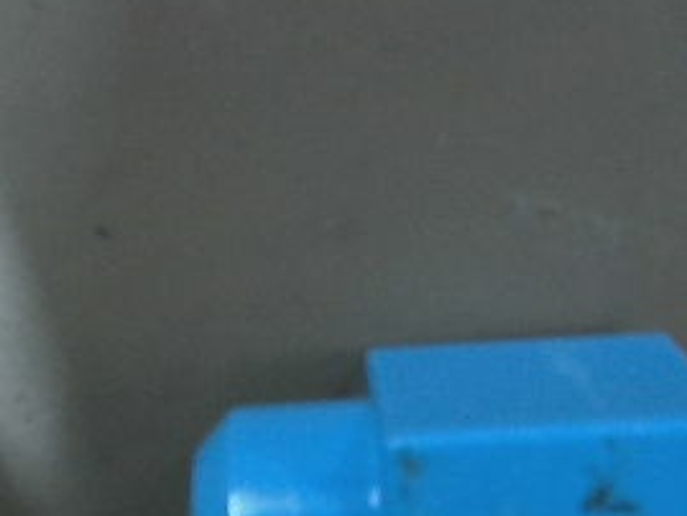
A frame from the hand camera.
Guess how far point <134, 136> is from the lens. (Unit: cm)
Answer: 13.9 centimetres
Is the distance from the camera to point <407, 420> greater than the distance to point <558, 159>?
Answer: no
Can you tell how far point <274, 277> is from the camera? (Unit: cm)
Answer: 14.4 centimetres
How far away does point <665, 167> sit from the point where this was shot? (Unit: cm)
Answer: 14.7 centimetres
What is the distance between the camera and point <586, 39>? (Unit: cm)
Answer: 14.2 centimetres
